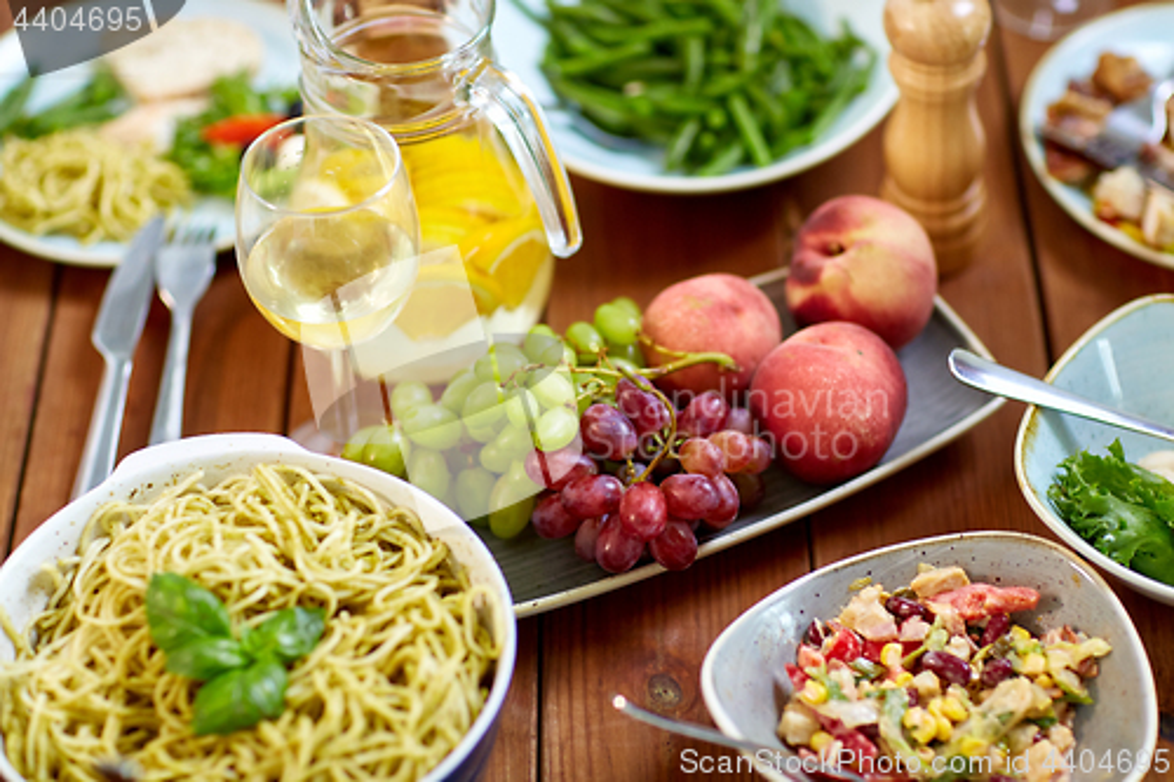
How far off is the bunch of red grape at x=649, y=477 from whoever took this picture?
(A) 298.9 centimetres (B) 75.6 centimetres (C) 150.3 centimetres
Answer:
B
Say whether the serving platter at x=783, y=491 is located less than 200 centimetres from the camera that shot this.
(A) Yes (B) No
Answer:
A
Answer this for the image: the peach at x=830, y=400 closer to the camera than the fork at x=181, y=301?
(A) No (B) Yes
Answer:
B
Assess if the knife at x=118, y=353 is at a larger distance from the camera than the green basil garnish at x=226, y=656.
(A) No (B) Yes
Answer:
B
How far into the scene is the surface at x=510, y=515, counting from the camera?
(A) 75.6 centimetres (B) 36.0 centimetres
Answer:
A
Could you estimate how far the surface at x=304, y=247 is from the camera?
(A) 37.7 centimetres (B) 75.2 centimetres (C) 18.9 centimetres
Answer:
B
